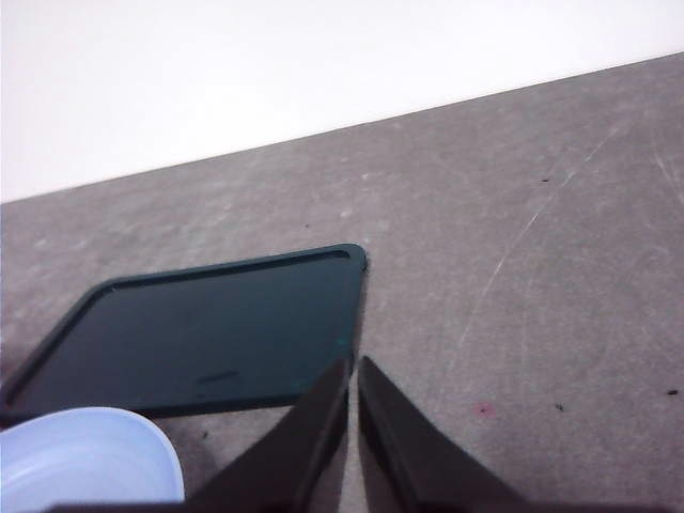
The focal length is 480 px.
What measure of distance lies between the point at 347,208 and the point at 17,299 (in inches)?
13.66

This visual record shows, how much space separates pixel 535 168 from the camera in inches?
18.18

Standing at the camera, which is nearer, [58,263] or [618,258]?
[618,258]

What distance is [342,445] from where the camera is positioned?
3.84 inches

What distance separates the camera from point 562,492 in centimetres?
20.8

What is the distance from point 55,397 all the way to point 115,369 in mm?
43

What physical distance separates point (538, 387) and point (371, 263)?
0.562 feet

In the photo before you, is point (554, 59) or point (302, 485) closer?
point (302, 485)

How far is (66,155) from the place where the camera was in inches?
30.21

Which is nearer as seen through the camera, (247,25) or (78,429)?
(78,429)

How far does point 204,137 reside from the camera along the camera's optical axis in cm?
73.7

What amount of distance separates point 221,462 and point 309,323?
0.106 m

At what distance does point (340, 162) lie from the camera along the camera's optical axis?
60.0 cm

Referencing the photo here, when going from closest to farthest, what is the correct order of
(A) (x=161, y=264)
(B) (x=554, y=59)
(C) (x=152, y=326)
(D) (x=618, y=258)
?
(D) (x=618, y=258)
(C) (x=152, y=326)
(A) (x=161, y=264)
(B) (x=554, y=59)

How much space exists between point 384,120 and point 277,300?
1.363ft

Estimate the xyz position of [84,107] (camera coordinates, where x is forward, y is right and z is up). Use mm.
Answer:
(724, -397, 221)

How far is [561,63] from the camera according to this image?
65.1 centimetres

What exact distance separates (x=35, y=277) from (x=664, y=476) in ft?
1.904

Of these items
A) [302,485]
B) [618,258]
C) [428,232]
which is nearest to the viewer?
[302,485]

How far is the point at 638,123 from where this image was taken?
49.0 centimetres

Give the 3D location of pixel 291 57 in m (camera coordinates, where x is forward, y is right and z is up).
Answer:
(0.668, -0.083, 0.273)

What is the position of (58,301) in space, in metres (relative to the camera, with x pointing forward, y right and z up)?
(0.465, -0.280, -0.045)

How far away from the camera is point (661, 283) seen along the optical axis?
0.973 ft
